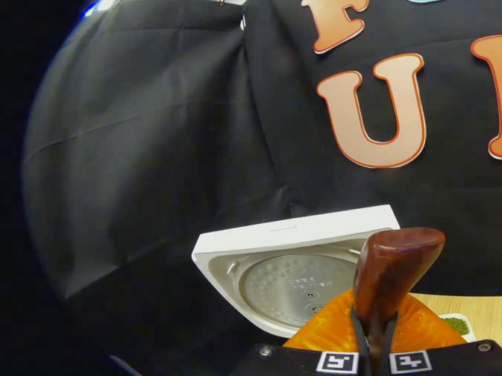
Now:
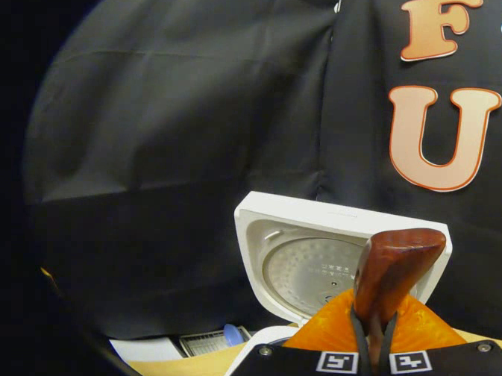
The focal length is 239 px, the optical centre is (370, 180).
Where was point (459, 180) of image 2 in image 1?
[413, 149]
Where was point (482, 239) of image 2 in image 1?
[458, 199]
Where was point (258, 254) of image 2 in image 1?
[232, 288]
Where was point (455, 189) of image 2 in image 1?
[412, 159]
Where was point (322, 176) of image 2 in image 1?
[287, 191]
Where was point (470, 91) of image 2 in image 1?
[390, 60]
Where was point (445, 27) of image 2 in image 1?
[347, 9]
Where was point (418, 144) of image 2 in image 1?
[360, 128]
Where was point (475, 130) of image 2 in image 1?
[408, 95]
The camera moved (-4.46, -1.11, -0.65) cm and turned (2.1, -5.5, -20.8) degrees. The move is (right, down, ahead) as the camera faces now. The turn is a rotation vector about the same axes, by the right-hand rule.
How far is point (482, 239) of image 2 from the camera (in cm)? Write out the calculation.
Same point in image 1: (458, 199)
Lens distortion: too large to triangulate
Depth by eye: about 52.8 cm
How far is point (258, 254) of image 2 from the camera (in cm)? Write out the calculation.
Same point in image 1: (232, 288)
Lens distortion: too large to triangulate
Depth by eye: about 22.5 cm
